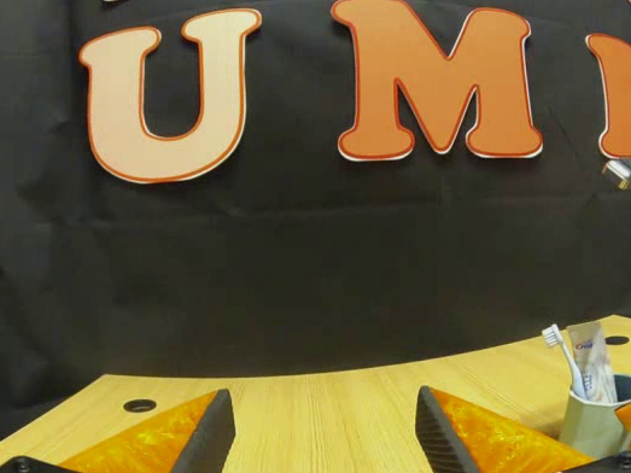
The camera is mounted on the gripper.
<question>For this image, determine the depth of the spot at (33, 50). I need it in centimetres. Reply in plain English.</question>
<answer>The range from the camera to the spot at (33, 50) is 49.5 centimetres.</answer>
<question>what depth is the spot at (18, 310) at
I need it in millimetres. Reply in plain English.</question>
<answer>In camera coordinates, the spot at (18, 310) has a depth of 528 millimetres.</answer>
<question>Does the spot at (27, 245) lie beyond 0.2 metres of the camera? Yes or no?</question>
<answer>yes</answer>
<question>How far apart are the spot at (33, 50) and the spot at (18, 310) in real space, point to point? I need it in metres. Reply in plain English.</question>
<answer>The spot at (33, 50) and the spot at (18, 310) sit about 0.544 metres from each other.</answer>
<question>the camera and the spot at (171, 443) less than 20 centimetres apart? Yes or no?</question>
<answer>yes</answer>
